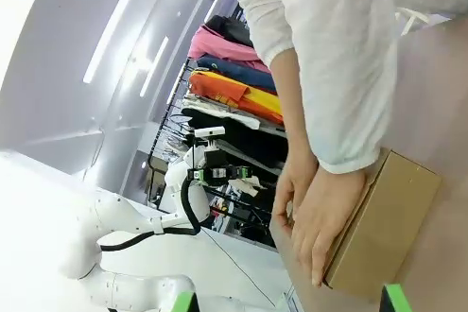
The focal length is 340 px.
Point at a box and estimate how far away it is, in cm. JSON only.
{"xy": [369, 253], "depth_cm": 40.5}
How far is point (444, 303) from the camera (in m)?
0.323
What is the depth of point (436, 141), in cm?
43.6
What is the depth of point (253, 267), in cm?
204.2
